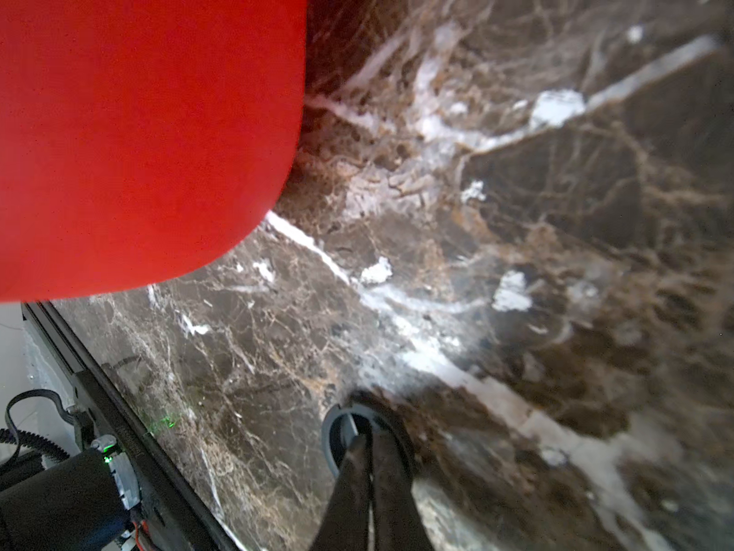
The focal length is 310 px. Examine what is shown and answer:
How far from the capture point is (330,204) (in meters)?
0.103

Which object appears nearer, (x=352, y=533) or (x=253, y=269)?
(x=352, y=533)

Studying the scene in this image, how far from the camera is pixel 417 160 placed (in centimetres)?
8.4

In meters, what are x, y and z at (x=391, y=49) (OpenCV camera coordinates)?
(0.007, -0.057, 0.084)

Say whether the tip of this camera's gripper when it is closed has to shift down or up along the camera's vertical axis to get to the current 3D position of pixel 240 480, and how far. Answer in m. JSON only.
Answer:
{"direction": "down", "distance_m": 0.051}

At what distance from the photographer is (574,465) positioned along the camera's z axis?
0.245 ft

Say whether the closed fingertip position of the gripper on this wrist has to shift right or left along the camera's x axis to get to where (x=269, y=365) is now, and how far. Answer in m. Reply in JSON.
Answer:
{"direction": "left", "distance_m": 0.044}

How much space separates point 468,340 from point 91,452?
287 mm

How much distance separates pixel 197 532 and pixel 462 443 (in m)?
0.197

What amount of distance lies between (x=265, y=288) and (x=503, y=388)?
9.4 centimetres

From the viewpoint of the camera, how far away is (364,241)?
0.098 m

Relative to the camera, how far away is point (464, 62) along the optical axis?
0.243ft

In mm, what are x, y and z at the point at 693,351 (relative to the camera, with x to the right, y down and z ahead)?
(64, 14, 60)

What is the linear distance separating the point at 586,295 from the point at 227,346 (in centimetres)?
14.7

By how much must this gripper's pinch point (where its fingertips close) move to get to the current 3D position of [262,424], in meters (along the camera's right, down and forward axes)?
(-0.051, 0.015, 0.050)

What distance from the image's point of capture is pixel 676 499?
0.212ft

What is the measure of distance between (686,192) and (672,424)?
4.4 cm

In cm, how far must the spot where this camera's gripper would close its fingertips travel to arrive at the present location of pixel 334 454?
2.7

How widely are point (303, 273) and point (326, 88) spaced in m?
0.058

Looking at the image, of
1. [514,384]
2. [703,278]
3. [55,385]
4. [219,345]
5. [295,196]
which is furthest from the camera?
[55,385]

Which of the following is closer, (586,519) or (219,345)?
(586,519)

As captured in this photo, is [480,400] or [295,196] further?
[295,196]

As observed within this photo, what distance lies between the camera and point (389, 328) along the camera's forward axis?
0.321 ft

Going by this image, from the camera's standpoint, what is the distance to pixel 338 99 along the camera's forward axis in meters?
0.095

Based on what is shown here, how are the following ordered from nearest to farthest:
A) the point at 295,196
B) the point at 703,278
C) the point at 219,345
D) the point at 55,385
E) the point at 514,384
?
the point at 703,278
the point at 514,384
the point at 295,196
the point at 219,345
the point at 55,385

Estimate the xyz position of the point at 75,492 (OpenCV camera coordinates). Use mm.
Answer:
(-192, 133, 206)

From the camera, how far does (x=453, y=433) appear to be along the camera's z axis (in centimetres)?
9.1
